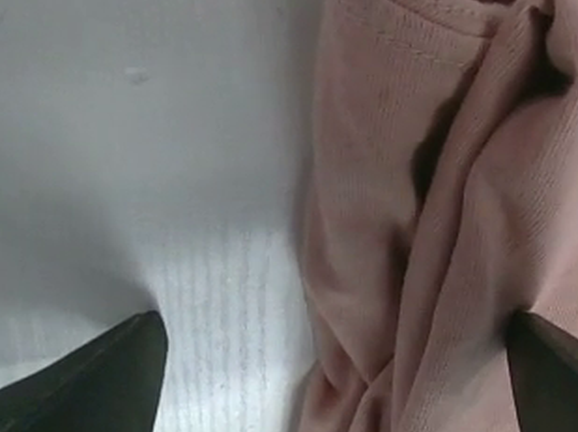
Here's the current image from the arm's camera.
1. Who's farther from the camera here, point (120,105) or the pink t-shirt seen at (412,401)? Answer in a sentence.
From the camera's viewpoint, the farther of point (120,105) and the pink t-shirt seen at (412,401) is the pink t-shirt seen at (412,401).
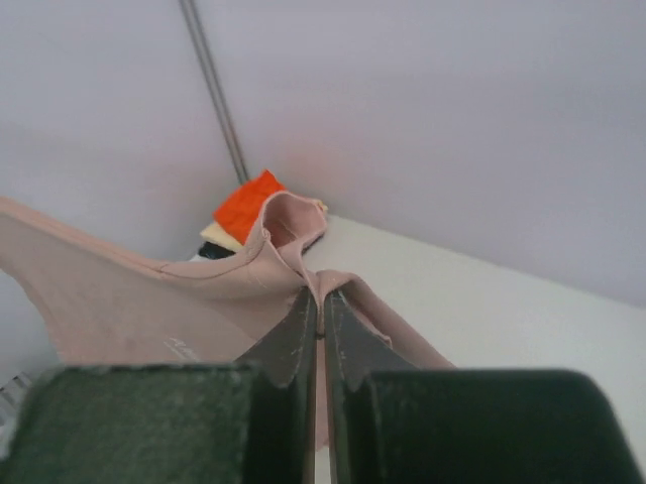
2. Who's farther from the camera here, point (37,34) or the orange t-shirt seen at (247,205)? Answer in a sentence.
From the camera's viewpoint, the farther of point (37,34) and the orange t-shirt seen at (247,205) is the orange t-shirt seen at (247,205).
